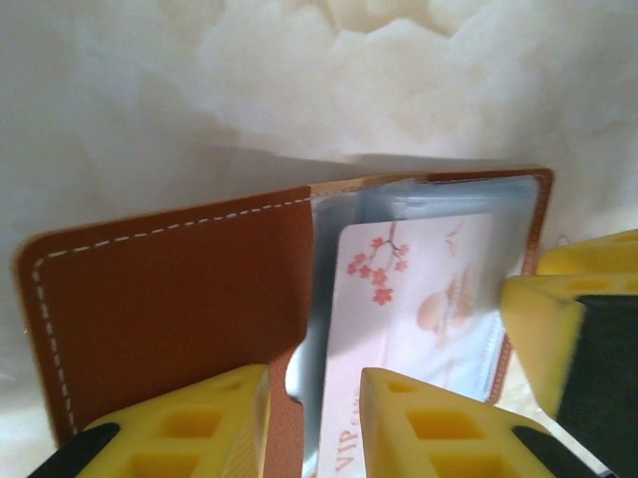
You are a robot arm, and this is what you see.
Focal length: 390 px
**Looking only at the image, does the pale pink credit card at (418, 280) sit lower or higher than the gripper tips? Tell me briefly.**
In the image, the pale pink credit card at (418, 280) appears higher than the gripper tips.

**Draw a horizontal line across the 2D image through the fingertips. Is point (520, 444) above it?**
No.

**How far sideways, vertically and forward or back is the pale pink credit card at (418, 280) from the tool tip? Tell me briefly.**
That's 3 cm right, 2 cm up and 2 cm forward.

